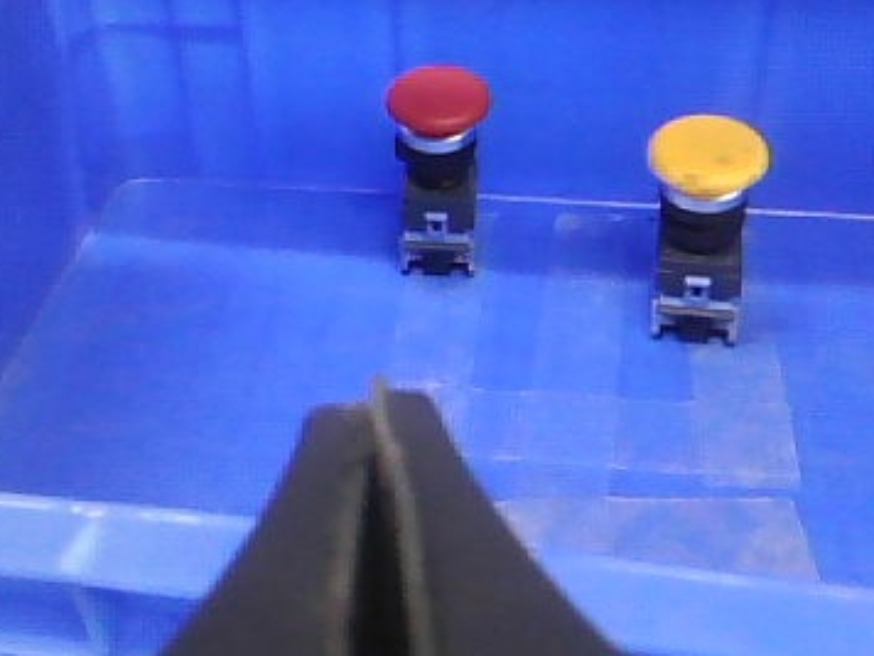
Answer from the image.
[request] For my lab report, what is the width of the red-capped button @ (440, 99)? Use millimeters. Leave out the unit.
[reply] 36
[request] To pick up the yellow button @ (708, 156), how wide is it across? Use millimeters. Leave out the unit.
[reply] 36
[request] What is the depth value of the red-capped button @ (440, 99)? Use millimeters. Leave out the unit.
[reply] 413
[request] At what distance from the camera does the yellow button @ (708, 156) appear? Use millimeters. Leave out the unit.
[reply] 379
